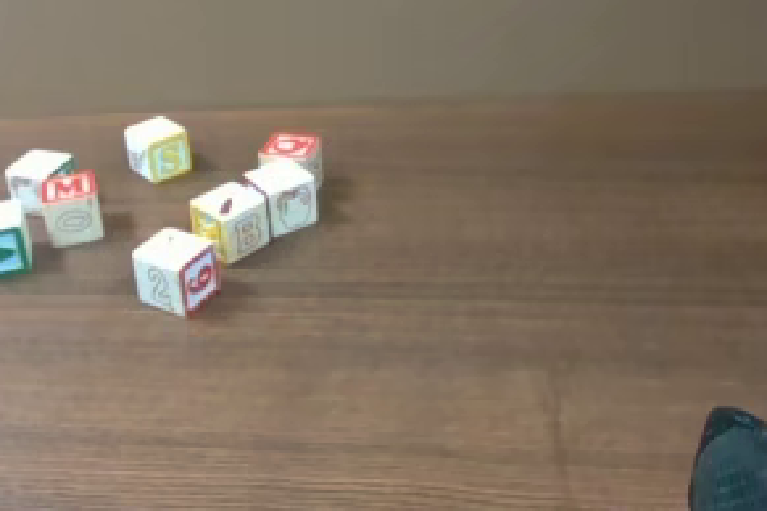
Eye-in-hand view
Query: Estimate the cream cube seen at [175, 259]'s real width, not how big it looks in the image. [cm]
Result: 4.4
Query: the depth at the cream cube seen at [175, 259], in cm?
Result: 41.5
